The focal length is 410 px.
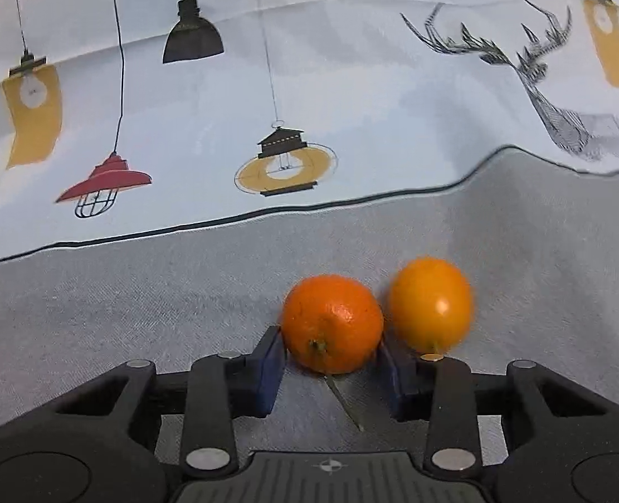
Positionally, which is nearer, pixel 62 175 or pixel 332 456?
pixel 332 456

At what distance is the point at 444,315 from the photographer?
147 mm

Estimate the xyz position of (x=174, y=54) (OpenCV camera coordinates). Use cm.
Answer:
(-12.6, -17.9, 34.0)

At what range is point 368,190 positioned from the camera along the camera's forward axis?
241mm

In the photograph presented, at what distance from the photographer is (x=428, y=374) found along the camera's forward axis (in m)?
0.099

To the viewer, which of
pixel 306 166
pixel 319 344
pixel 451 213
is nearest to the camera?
pixel 319 344

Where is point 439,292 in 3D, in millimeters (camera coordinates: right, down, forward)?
(49, 16, 151)

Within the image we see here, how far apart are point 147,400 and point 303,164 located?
0.680 ft

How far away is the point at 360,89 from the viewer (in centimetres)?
32.3

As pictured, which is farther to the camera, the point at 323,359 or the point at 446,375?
the point at 323,359

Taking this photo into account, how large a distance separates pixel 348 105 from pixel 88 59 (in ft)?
0.828

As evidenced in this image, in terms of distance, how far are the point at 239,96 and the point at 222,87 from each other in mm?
20

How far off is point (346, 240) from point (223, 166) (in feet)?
0.381

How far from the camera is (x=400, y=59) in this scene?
0.340m

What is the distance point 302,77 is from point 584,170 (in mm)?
239

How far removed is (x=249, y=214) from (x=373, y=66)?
196mm

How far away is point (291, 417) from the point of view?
0.147 meters

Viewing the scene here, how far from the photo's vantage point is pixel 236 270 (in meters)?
0.207

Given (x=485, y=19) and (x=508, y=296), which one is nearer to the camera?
(x=508, y=296)

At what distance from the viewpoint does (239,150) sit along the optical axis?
0.292 m

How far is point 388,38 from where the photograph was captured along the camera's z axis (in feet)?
1.123

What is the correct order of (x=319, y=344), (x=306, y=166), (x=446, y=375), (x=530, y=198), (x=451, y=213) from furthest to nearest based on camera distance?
(x=306, y=166) → (x=451, y=213) → (x=530, y=198) → (x=319, y=344) → (x=446, y=375)

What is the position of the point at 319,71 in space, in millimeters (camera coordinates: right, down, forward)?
(7, -157, 340)
